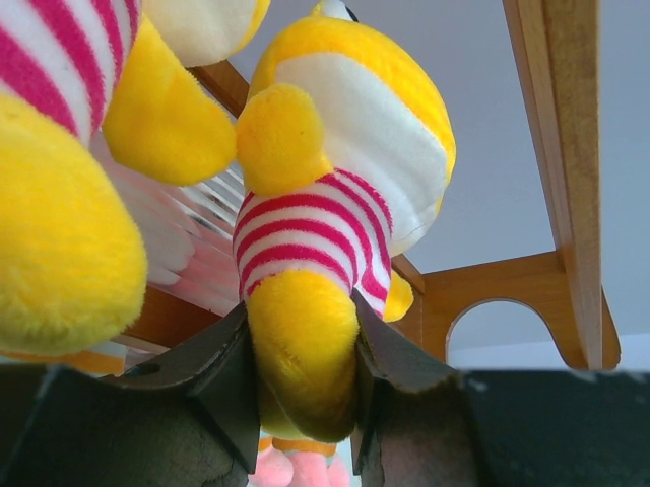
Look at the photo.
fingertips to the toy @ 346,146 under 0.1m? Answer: Yes.
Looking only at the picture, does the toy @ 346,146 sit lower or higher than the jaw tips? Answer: Higher.
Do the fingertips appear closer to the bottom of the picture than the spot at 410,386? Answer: No.
